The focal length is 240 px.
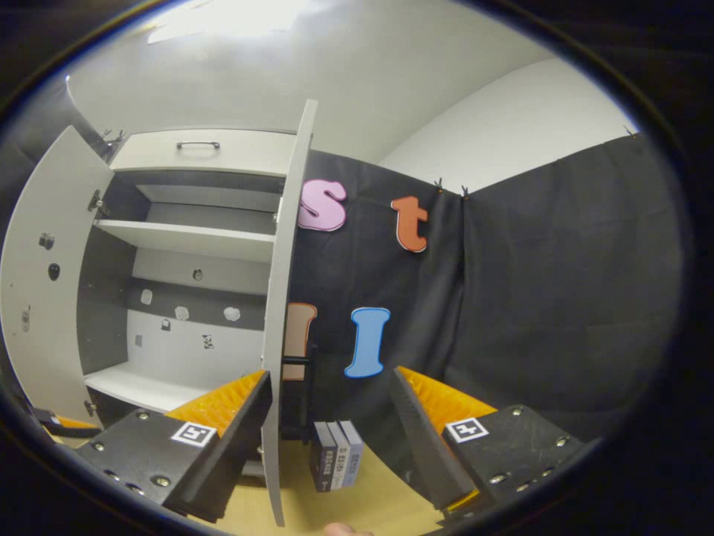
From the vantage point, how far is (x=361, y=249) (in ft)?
2.735

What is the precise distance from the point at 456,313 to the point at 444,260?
0.242 m

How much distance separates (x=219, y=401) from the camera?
9.0cm

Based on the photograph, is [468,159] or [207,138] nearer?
[207,138]

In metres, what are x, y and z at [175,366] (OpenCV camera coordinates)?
(-0.549, 0.348, 0.515)

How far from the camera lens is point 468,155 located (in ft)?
3.478

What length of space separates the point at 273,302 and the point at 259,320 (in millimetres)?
551

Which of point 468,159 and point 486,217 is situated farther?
point 468,159

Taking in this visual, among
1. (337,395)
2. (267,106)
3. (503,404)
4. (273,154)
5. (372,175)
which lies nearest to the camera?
(273,154)

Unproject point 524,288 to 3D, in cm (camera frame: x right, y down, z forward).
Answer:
(56.6, 7.1, 65.2)

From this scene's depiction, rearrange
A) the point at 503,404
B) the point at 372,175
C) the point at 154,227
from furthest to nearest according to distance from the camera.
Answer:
1. the point at 372,175
2. the point at 503,404
3. the point at 154,227

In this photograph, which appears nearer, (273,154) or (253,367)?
(273,154)

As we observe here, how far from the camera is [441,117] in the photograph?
1.295 metres

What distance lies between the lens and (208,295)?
603 mm

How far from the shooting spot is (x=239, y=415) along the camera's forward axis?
8.2 cm

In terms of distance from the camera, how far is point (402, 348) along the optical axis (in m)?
0.826

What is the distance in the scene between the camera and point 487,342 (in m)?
0.719

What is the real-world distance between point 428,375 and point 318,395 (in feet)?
1.438

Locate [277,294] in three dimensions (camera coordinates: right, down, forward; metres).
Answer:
(-0.065, 0.025, 0.187)

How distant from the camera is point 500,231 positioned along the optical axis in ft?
2.557

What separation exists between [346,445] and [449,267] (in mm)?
776

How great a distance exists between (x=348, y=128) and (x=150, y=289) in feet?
5.652

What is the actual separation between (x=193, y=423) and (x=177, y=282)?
68.7 centimetres
